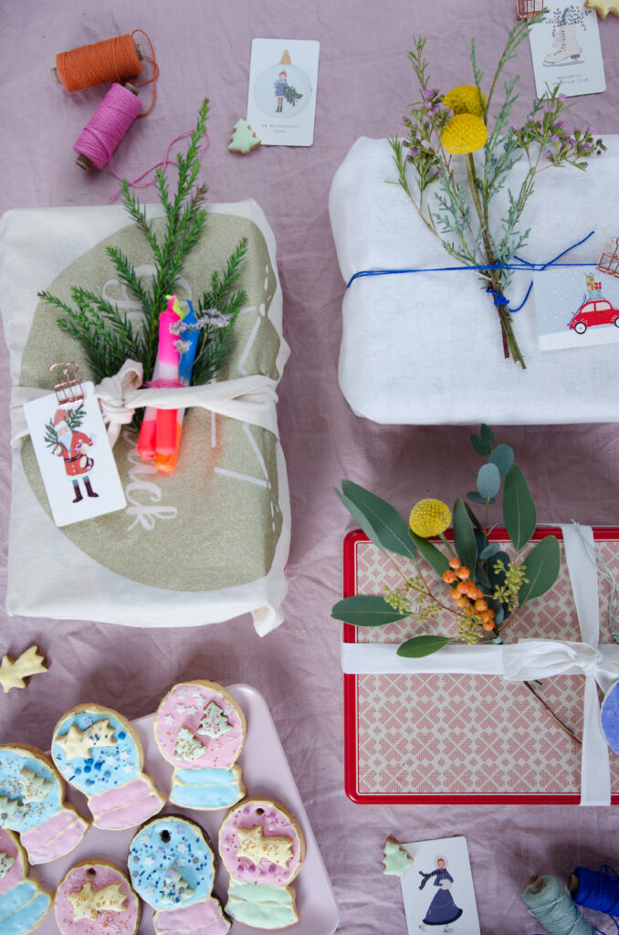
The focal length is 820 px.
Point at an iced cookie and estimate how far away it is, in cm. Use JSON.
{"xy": [261, 862], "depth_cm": 57.0}
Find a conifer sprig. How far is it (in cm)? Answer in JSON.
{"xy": [151, 294], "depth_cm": 54.5}
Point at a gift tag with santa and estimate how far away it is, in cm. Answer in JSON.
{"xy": [74, 457], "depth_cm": 51.1}
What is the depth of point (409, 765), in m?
0.56
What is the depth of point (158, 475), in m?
0.53
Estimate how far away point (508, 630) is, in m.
0.55
